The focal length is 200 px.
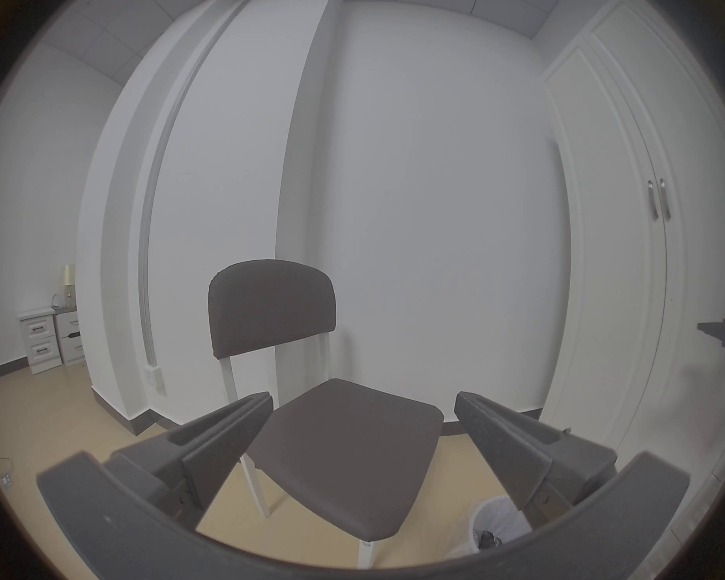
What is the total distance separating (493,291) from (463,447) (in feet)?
2.471

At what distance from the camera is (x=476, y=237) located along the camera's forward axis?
0.784m

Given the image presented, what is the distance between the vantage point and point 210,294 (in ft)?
1.103

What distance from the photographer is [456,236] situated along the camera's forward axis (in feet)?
2.586

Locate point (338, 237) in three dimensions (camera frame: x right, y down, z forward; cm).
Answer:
(-9.6, -21.3, 81.1)

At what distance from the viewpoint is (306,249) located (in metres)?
0.804

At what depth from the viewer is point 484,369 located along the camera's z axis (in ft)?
2.704

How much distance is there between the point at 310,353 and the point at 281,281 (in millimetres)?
471

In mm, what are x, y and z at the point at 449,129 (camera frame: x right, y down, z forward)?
(400, -742, 750)

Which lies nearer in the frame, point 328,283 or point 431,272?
point 328,283

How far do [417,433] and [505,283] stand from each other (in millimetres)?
739

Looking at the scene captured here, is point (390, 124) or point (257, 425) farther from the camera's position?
point (390, 124)

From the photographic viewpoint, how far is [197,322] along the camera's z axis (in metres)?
0.567

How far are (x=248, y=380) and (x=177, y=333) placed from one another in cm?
33.8

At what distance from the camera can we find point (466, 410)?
0.079 metres

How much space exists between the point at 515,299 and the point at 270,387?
104.3cm

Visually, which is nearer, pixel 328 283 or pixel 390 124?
pixel 328 283

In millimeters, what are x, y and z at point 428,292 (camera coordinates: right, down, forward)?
(268, 9, 811)

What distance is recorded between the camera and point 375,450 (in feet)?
1.092

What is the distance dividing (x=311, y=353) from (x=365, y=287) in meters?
0.365

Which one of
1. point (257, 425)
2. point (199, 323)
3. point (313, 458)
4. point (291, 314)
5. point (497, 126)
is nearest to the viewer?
point (257, 425)

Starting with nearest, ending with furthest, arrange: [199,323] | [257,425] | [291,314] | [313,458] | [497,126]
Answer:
1. [257,425]
2. [313,458]
3. [291,314]
4. [199,323]
5. [497,126]

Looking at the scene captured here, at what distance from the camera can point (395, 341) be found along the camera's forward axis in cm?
83.2
